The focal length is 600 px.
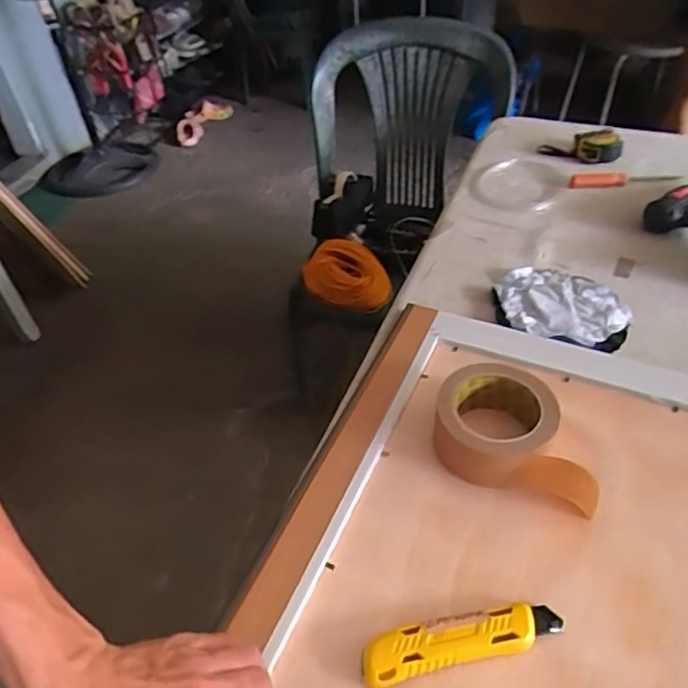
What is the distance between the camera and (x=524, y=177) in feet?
3.19

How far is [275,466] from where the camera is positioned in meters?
1.46

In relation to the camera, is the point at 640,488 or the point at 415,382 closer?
the point at 640,488

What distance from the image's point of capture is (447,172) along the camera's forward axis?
2.59 m

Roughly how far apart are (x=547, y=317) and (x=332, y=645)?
43.5 cm

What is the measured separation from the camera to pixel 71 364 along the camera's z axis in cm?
201.4

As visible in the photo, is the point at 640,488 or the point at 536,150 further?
the point at 536,150

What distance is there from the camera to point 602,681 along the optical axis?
0.42 metres

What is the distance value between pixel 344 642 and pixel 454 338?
1.115 feet

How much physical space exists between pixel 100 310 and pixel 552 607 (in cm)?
191.4

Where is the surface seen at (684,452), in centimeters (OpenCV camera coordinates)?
(31.1, 9.9, 54.6)

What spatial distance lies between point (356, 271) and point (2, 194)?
1214mm

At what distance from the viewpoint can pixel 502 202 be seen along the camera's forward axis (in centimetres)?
91.5

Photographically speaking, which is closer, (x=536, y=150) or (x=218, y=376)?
(x=536, y=150)

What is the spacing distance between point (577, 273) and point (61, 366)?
1.77 metres

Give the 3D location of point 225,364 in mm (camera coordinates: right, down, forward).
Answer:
(-379, 65, 1911)

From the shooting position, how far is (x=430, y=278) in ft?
2.59

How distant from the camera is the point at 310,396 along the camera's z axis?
159.0 cm

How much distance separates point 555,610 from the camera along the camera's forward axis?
1.480 ft

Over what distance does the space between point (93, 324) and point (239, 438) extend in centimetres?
78.5

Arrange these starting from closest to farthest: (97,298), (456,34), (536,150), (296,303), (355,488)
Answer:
(355,488) → (536,150) → (456,34) → (296,303) → (97,298)

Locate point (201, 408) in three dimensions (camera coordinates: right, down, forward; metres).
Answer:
(-0.439, 0.197, 1.843)

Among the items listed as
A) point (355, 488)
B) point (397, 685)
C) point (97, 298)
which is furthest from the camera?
point (97, 298)
